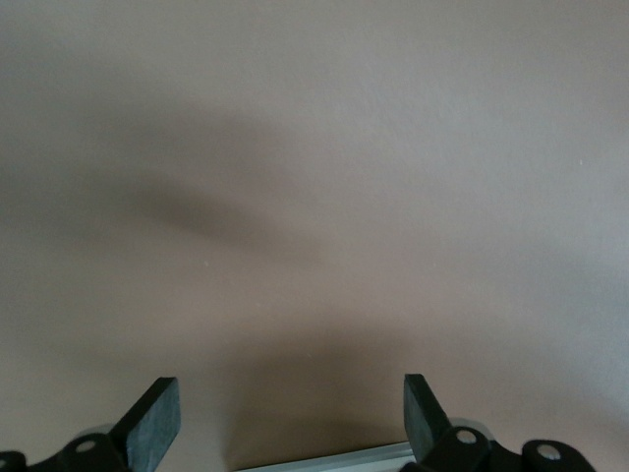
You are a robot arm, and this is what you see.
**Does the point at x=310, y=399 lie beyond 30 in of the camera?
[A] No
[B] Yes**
A

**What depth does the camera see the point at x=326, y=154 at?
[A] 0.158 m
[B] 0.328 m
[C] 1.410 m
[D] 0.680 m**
B

